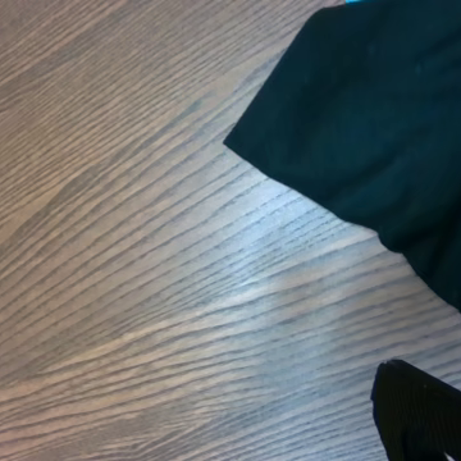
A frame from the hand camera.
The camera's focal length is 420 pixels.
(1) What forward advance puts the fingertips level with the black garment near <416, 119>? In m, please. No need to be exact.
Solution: About 0.14 m.
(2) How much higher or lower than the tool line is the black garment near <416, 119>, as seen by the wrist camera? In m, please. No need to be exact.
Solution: Up by 0.03 m.
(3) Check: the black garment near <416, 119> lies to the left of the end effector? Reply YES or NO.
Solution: NO.
